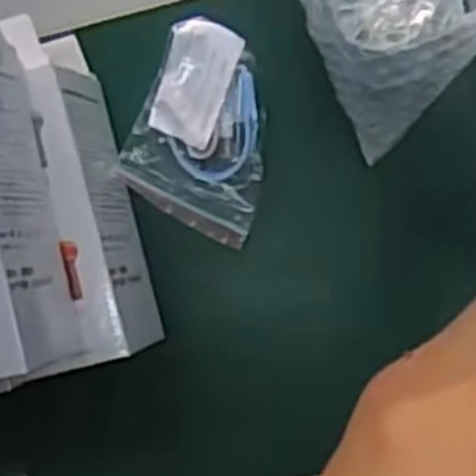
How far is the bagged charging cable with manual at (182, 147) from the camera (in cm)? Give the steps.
Opposite edges: (201, 17), (203, 234)
Actual size ≈ 12.9 cm
Apparent size = √((203 − 201)² + (234 − 17)²) = 217 px
Focal length ≈ 900 px
Distance = focal length × actual size / apparent size = 900 × 12.9 / 217 = 53.5 cm
